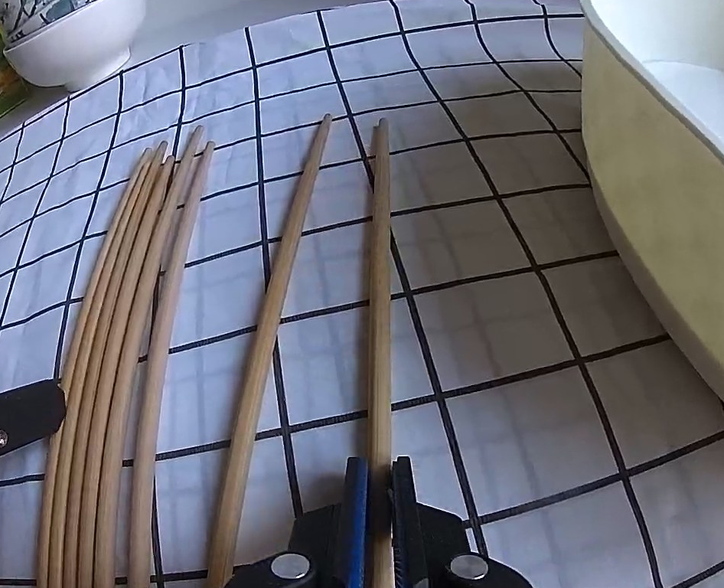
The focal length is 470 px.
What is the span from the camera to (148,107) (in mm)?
268

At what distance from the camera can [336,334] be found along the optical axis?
15.5 cm

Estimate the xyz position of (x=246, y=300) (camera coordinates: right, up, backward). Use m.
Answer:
(-0.042, -0.002, -0.167)

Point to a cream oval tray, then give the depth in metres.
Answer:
(716, 304), 0.097 metres

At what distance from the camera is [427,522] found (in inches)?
3.39

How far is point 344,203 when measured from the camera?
192 mm

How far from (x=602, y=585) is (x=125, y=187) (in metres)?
0.262

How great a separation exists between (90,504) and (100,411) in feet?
0.107

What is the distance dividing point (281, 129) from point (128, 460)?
0.172 meters

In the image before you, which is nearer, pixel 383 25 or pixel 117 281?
pixel 117 281

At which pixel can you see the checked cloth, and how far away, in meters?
(527, 318), 0.150 meters

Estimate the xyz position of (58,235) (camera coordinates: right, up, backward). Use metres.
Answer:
(-0.160, 0.037, -0.212)

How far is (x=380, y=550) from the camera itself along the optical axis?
10.9 cm

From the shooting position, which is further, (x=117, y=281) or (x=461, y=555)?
(x=117, y=281)

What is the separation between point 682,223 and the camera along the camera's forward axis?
0.328 feet

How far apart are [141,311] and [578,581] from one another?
172 millimetres

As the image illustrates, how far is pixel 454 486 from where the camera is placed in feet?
0.396

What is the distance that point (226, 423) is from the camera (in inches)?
5.52

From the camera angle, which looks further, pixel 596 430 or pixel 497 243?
pixel 497 243
